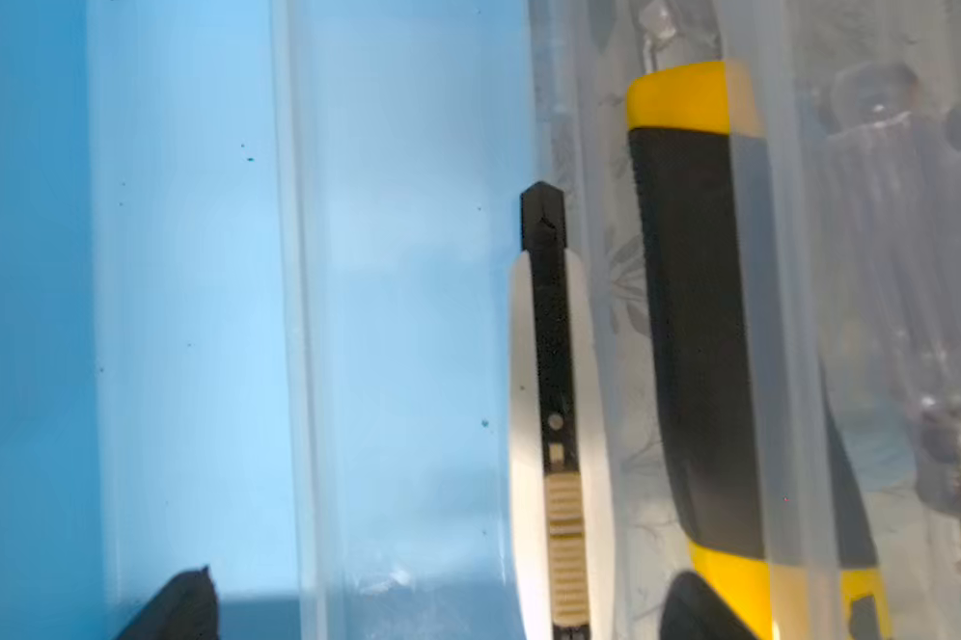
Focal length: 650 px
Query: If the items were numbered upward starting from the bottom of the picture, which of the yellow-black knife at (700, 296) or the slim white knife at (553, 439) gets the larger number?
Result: the yellow-black knife
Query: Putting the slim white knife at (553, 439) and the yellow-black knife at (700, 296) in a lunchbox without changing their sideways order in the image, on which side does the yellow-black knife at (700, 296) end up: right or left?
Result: right
